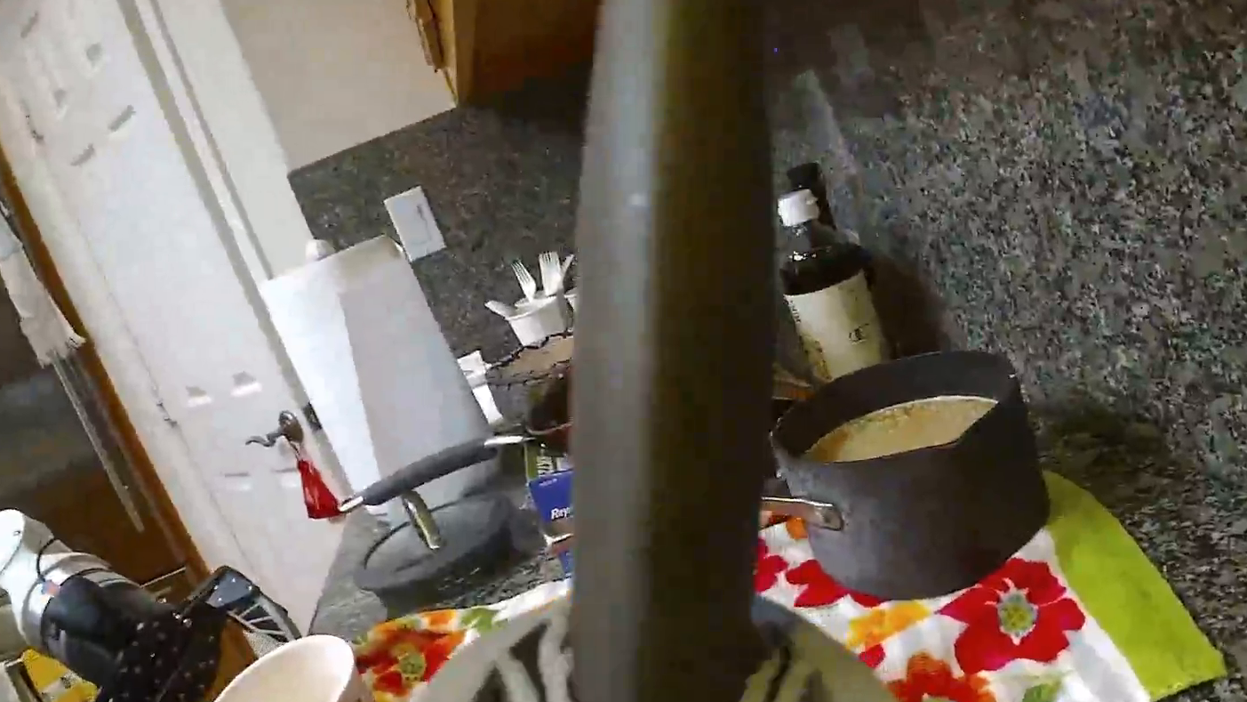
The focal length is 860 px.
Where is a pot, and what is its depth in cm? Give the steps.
Location: (930, 517)
Edges: (821, 503), (1034, 446)
Span in the image = sqrt((1034 - 821)^2 + (503 - 446)^2) = 220 px
True span: about 12.5 cm
Depth = focal length * true span / span in the image = 860 * 12.5 / 220 = 48.9 cm
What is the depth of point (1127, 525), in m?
0.473
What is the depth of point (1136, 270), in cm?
48.1
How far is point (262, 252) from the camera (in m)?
1.566
